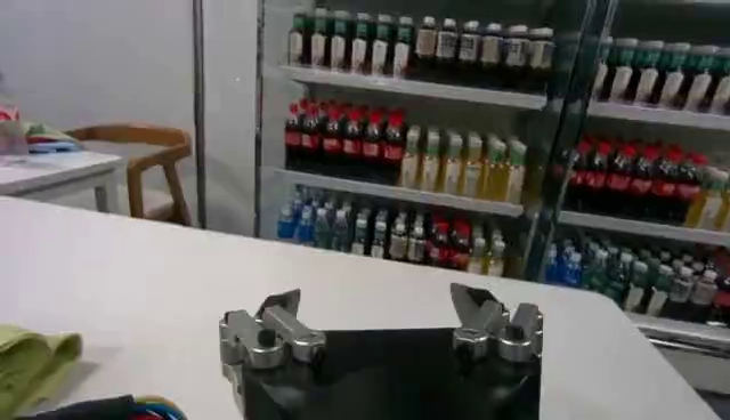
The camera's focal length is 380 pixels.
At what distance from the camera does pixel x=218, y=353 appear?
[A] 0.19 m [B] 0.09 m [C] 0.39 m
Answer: [C]
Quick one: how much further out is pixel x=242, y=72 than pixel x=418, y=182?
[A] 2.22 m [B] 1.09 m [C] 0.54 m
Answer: [C]
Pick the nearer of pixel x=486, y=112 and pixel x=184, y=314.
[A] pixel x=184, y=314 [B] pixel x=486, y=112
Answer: [A]
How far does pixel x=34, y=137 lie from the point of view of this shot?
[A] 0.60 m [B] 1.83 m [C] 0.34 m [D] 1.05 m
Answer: [D]
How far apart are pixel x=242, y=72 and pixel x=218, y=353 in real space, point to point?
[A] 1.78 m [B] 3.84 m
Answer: [A]
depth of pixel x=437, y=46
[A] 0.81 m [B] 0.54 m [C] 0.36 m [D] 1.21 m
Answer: [D]
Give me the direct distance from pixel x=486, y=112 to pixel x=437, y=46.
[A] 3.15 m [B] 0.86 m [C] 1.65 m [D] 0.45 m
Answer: [D]
